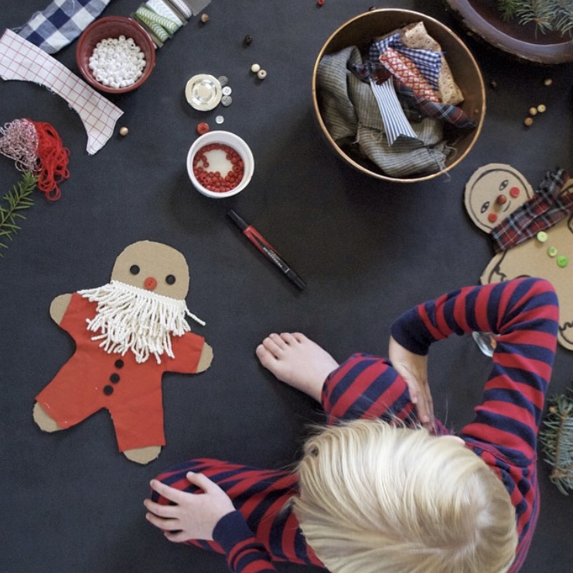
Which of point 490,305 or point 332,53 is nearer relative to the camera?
point 490,305

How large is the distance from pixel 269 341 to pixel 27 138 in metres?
0.55

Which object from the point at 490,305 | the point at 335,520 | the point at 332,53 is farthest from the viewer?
the point at 332,53

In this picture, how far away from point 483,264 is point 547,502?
1.54 feet

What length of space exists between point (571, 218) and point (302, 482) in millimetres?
768

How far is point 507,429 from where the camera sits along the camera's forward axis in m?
0.77

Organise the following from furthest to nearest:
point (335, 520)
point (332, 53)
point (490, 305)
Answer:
point (332, 53) > point (490, 305) > point (335, 520)

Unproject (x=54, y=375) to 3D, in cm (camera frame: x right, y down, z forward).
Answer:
(-41, 16, 97)

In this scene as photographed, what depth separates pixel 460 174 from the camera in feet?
3.54

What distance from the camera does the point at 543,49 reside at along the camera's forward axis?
100 cm

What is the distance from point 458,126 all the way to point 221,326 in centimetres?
55

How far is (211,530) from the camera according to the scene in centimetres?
87

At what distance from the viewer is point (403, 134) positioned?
0.93 meters

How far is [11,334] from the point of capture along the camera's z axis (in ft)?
3.19

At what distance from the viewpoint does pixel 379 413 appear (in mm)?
837

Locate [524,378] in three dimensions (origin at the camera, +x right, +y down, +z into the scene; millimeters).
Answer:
(337, 130, 778)

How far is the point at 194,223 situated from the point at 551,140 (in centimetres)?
73

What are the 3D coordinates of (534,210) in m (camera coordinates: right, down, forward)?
(0.48, -0.15, 1.06)

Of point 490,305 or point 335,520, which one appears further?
point 490,305

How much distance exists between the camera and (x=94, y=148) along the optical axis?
100cm

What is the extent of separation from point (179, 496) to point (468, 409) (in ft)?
1.83

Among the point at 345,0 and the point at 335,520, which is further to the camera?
the point at 345,0

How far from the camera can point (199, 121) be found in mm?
1028
